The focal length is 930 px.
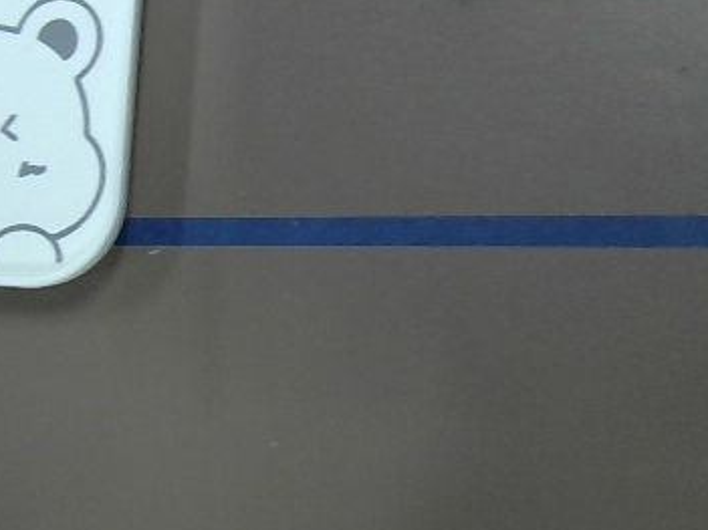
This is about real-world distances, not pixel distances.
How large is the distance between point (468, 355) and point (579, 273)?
44mm

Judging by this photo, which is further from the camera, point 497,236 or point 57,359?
point 57,359

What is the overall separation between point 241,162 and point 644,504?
17.5cm

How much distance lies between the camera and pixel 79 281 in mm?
337

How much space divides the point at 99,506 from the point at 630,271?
198 mm

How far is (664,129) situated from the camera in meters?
0.301

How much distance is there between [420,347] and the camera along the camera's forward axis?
1.012ft

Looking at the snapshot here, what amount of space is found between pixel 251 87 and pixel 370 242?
0.235ft

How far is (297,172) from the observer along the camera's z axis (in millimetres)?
324

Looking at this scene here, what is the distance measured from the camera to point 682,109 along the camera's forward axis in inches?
11.85

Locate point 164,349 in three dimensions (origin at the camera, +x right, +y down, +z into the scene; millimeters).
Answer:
(-67, 30, 327)

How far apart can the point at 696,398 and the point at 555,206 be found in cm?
7.4

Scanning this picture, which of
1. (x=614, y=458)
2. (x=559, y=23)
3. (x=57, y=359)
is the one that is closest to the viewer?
(x=614, y=458)

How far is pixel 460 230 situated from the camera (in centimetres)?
31.1

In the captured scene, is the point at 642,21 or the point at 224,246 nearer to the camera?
the point at 642,21

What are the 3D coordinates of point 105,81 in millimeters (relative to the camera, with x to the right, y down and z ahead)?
(-91, -68, 342)

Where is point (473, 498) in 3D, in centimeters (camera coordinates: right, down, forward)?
(3.8, 7.5, 29.9)

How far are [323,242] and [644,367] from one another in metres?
0.111

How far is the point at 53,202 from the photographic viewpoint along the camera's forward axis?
0.340 metres

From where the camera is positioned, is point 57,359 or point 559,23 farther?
point 57,359

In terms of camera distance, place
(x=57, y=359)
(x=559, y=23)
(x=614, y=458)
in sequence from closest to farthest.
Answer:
(x=614, y=458) → (x=559, y=23) → (x=57, y=359)

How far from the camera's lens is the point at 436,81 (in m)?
0.318

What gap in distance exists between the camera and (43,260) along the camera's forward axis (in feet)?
1.102
